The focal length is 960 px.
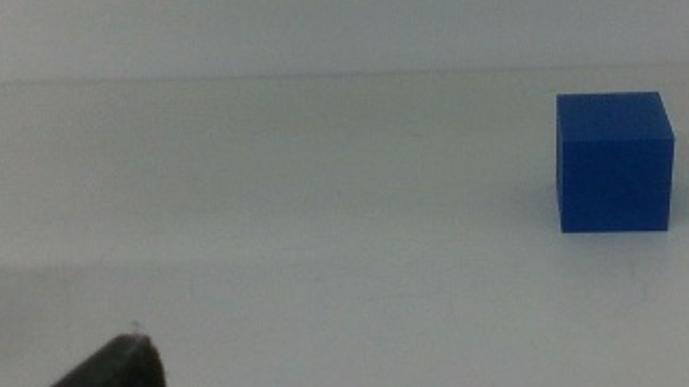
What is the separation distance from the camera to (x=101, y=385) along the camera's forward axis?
0.337ft

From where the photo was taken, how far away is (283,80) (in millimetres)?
648

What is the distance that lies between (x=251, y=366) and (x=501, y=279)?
0.117m

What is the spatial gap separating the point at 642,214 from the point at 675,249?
0.83 inches

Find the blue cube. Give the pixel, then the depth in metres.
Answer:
(617,161), 0.428 metres

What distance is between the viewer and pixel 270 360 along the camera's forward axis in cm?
39.7

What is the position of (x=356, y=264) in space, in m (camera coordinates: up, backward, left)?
(-0.033, -0.451, -0.006)

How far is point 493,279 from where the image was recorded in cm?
43.0

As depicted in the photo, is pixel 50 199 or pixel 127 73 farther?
pixel 127 73

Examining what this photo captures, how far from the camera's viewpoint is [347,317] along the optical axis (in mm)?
417

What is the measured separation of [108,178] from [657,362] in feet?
1.043

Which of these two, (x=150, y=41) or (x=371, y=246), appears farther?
(x=150, y=41)

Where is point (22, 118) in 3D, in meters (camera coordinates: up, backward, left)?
(0.048, -0.631, 0.206)

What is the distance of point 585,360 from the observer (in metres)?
0.378

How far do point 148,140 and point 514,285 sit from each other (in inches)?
10.29

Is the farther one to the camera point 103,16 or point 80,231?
point 103,16

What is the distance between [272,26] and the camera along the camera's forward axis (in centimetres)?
63.3

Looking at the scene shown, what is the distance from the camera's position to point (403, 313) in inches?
16.37
